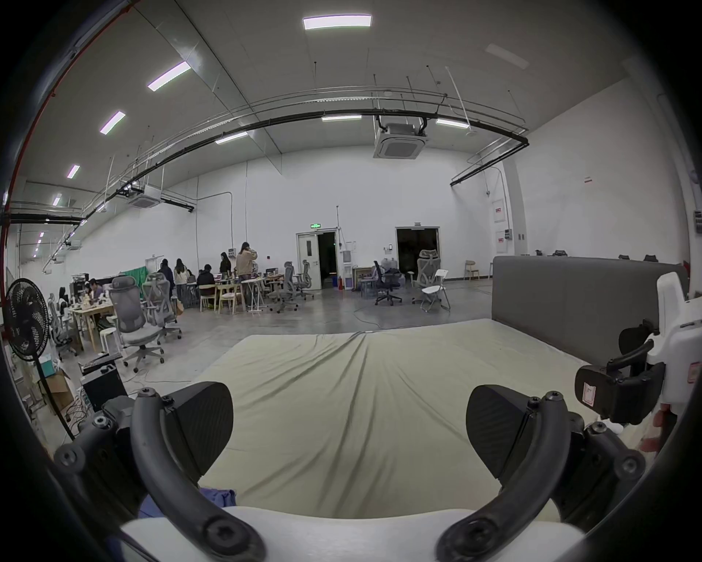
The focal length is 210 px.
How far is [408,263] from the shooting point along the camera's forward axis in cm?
716.9

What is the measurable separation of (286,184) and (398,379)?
7528 mm

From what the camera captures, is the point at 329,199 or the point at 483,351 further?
the point at 329,199

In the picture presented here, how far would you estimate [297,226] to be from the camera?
6928mm

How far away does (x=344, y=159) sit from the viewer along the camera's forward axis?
262.24 inches

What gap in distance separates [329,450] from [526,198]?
8629 mm

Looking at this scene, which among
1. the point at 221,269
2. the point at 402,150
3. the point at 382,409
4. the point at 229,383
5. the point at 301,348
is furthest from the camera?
the point at 221,269

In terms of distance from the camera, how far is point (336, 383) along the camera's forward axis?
0.844 meters

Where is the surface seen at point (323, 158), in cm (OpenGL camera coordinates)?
(-101.5, 444.2, -664.0)

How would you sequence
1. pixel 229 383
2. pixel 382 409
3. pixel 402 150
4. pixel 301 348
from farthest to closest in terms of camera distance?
pixel 402 150 → pixel 301 348 → pixel 229 383 → pixel 382 409

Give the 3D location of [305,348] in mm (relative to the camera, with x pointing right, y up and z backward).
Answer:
(-288, -415, -1241)

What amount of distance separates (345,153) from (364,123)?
159.6cm

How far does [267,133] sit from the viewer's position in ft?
16.838

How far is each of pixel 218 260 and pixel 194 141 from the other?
14.563ft

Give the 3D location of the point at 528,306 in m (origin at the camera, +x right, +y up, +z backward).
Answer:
(1.151, -0.160, -1.027)

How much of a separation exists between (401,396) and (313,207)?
7.021 metres

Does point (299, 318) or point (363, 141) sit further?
point (363, 141)

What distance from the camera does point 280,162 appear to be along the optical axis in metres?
6.595

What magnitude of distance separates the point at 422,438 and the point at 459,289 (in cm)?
603.0

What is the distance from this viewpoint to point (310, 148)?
6.474 metres

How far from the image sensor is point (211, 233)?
22.332 ft

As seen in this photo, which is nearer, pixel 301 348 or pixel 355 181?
pixel 301 348

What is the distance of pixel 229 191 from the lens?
665.0 centimetres
